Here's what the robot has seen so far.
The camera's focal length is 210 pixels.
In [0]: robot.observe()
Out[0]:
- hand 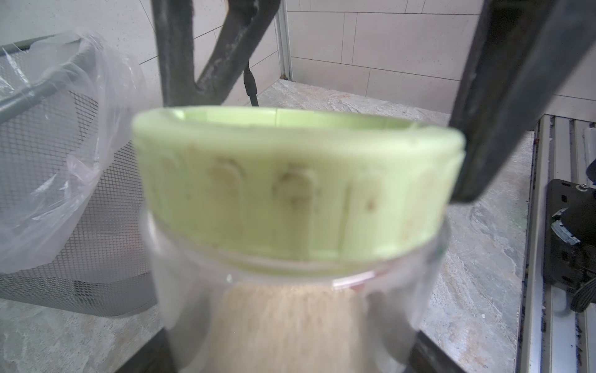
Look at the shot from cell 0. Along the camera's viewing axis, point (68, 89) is 6 inches out.
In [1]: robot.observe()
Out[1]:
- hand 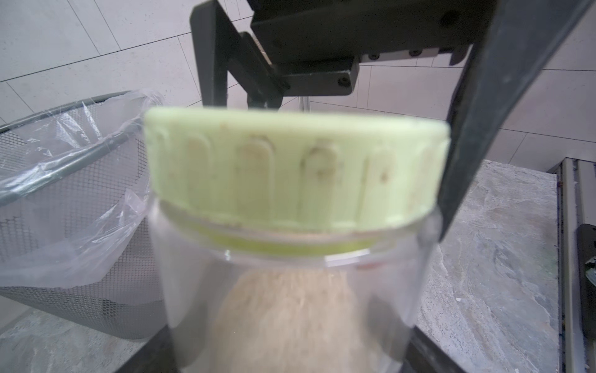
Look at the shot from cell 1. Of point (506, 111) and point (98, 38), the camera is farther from point (98, 38).
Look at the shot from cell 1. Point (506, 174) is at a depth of 19 inches.
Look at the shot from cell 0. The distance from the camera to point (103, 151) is 7 inches.
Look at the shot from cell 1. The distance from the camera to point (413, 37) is 4 inches.
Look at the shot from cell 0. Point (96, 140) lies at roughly 7 inches from the camera.
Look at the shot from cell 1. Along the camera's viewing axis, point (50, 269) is 7 inches out.
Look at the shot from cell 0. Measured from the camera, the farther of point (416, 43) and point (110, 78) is point (416, 43).
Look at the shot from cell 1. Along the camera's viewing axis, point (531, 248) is 14 inches out.
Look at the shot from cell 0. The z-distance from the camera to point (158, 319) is 12 inches.
